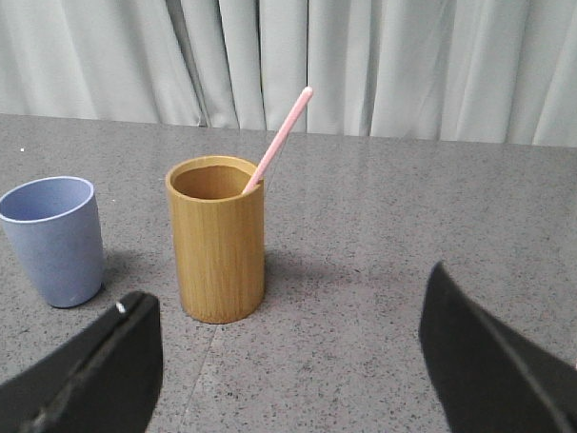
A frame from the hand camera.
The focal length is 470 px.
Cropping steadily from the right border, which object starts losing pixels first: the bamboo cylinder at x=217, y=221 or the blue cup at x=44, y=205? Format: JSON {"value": "the bamboo cylinder"}
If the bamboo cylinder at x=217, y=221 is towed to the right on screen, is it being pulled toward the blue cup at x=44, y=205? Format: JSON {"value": "no"}
